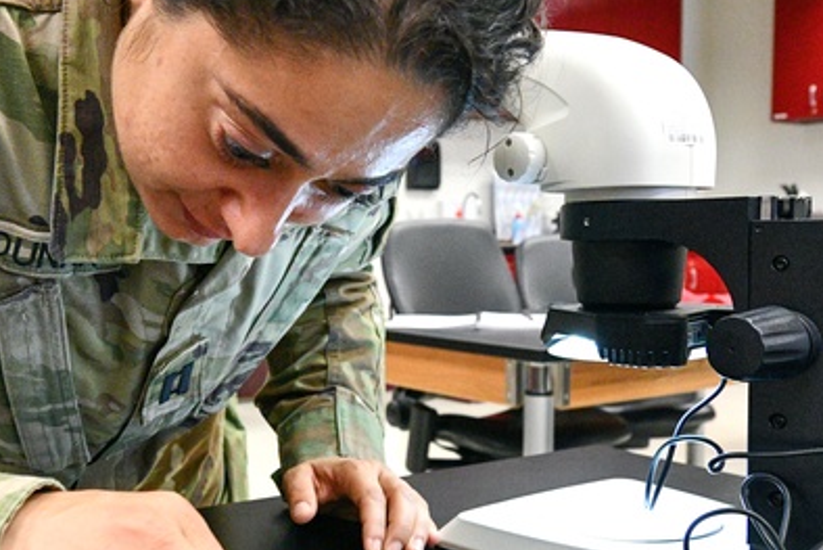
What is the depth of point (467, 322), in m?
2.731
